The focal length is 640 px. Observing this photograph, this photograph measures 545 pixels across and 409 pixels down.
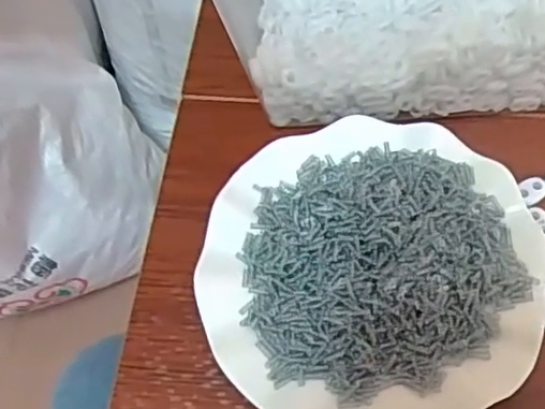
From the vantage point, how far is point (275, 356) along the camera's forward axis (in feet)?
1.088

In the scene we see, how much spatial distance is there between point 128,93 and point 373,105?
25.66 inches

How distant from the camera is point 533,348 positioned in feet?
1.011

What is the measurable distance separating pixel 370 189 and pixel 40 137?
1.783 ft

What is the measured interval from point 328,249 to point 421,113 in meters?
0.115

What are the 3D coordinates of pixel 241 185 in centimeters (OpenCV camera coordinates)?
(-1.5, -1.0, 38.1)

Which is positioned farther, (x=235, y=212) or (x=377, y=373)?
(x=235, y=212)

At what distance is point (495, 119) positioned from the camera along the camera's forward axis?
40.3cm

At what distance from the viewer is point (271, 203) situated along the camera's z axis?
0.375m

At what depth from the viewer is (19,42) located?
0.821 m

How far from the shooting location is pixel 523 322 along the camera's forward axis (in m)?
0.318

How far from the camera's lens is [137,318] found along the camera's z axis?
0.376m

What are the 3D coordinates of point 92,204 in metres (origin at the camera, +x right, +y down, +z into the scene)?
(-0.215, 0.004, 0.843)

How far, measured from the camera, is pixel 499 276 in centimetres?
33.1

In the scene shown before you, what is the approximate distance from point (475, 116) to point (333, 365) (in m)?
0.187

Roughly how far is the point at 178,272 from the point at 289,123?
0.116m

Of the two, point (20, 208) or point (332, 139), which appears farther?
point (20, 208)

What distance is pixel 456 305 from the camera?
0.329 m

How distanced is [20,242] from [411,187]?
1.829ft

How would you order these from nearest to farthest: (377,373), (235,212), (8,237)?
(377,373) → (235,212) → (8,237)

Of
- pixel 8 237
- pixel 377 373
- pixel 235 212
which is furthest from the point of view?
pixel 8 237

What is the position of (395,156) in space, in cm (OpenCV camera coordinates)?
(7.3, -2.8, 37.5)
